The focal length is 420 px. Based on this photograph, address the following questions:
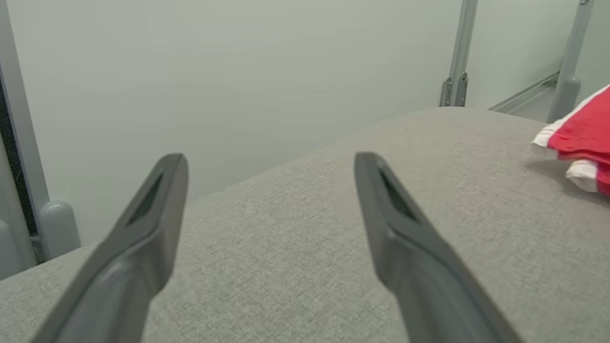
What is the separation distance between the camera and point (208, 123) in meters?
0.636

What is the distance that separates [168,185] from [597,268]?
0.257 m

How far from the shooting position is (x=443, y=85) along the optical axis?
1104 mm

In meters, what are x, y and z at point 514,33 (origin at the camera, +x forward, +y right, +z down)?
(1.223, 0.605, -0.401)

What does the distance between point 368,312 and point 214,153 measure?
0.500 metres

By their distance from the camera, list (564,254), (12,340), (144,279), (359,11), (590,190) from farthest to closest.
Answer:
(359,11) > (590,190) > (564,254) > (12,340) > (144,279)

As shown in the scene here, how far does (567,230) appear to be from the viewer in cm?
28.4

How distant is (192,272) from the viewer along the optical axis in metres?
0.240

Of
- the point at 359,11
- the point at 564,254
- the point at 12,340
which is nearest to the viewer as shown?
the point at 12,340

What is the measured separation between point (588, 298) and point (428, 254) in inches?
7.92

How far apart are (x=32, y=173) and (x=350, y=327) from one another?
0.451 meters

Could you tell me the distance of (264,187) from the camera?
33.7cm

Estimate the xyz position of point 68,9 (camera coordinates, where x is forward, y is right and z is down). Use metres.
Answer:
(0.436, -0.264, -0.180)

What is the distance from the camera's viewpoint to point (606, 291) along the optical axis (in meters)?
0.233

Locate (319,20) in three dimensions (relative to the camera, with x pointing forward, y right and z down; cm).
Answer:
(71.8, 2.4, -26.4)

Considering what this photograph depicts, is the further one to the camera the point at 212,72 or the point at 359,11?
the point at 359,11

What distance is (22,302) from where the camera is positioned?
0.220m

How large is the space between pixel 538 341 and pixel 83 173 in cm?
51.5

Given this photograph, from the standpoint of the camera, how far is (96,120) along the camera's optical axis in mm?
512

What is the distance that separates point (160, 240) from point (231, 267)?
0.551 ft

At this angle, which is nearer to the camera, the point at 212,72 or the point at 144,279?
the point at 144,279

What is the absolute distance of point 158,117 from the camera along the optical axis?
57.1cm
